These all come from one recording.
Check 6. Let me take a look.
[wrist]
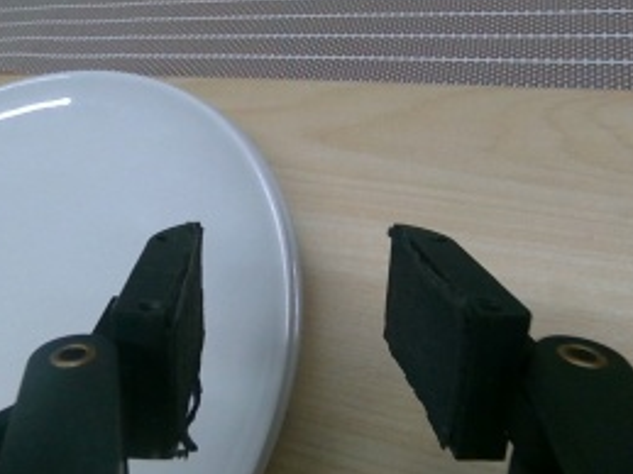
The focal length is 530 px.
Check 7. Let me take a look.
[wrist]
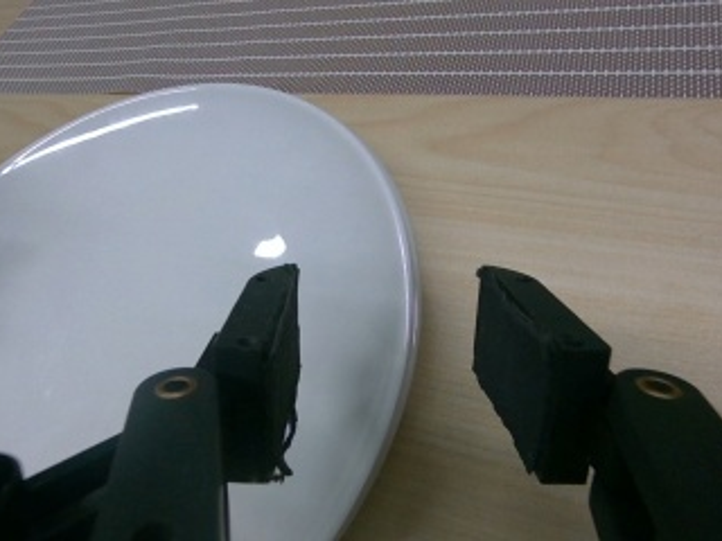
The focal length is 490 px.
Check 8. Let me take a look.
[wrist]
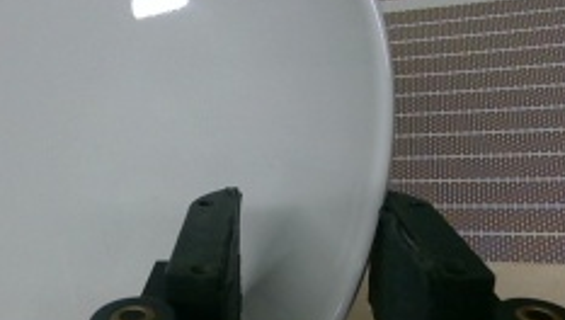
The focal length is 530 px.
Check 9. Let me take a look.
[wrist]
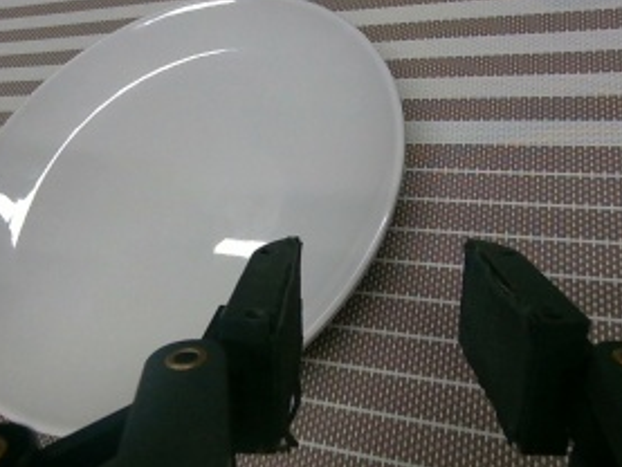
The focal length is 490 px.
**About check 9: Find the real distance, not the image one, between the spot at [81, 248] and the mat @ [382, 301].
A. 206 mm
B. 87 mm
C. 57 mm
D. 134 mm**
D

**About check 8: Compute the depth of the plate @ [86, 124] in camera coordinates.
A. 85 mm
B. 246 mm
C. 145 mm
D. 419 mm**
C

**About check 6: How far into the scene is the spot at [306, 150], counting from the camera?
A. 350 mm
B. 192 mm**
B

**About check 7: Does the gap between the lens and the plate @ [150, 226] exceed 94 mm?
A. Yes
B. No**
A

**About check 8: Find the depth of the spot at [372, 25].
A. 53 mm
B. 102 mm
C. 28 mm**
B

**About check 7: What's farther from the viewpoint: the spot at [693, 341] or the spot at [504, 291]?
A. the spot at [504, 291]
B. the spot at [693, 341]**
B

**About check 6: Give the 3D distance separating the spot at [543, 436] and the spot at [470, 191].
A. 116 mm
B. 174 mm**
A

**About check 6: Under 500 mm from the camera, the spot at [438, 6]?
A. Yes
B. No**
A

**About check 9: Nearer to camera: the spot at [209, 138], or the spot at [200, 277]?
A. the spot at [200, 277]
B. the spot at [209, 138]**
A

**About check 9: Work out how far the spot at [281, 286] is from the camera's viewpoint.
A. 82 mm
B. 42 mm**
A

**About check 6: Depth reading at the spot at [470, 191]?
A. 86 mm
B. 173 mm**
B

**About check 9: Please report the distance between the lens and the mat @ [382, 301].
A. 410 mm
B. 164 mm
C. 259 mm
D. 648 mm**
B

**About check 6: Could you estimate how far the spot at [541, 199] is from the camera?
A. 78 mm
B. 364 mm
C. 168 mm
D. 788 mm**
C

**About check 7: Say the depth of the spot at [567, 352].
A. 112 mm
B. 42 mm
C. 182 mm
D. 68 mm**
D

